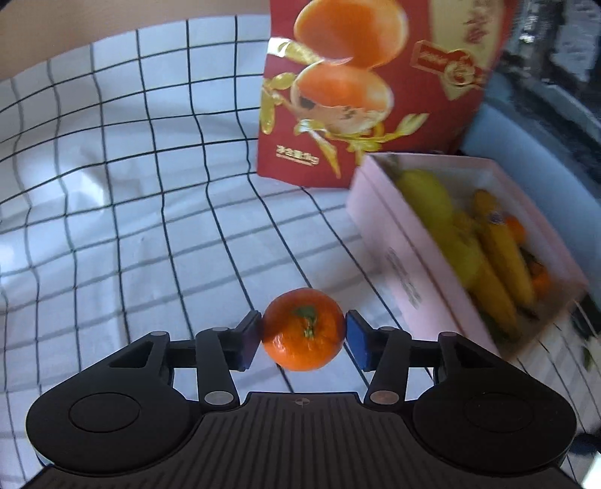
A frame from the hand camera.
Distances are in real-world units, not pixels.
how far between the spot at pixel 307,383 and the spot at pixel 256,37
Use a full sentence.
As the crow flies, the spot at pixel 307,383 to the spot at pixel 256,37 is 30.4 cm.

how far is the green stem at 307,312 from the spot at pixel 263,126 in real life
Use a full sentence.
In the real scene, the spot at pixel 263,126 and the green stem at 307,312 are separated by 18.7 cm, point to point.

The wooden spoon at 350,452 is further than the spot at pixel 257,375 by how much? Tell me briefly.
I can't see the wooden spoon here.

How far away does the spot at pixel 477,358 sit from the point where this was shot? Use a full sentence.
In this image, the depth of the spot at pixel 477,358 is roughly 7.2 cm.

